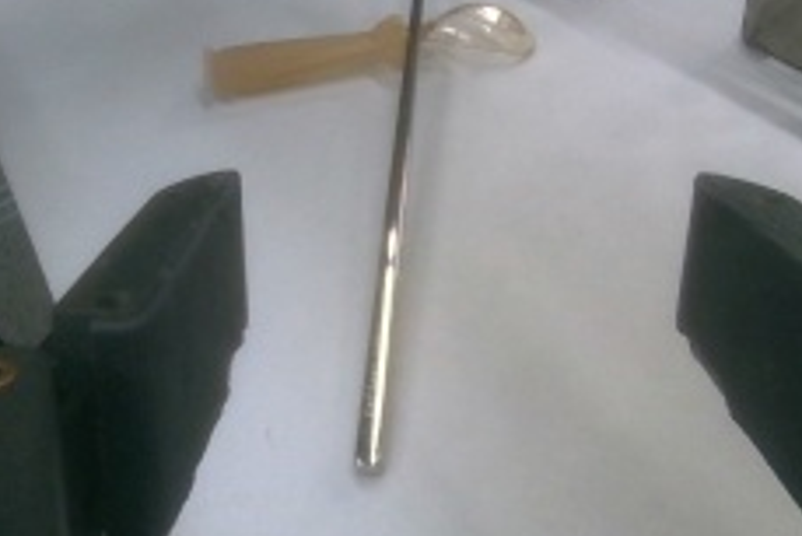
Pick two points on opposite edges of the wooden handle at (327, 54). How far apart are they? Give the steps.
Real span ~ 7.7 cm
Opposite edges: (207, 76), (400, 42)
Span in pixels = sqrt((400 - 207)**2 + (76 - 42)**2) = 196 px
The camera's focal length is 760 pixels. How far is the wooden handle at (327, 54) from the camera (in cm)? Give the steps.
Depth = focal length * real span / span in pixels = 760 * 7.7 / 196 = 29.9 cm
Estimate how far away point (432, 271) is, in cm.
22.9
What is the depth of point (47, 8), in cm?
37.9
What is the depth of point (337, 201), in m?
0.256
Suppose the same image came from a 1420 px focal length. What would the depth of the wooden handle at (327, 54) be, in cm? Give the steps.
Depth = focal length * real span / span in pixels = 1420 * 7.7 / 196 = 55.8 cm
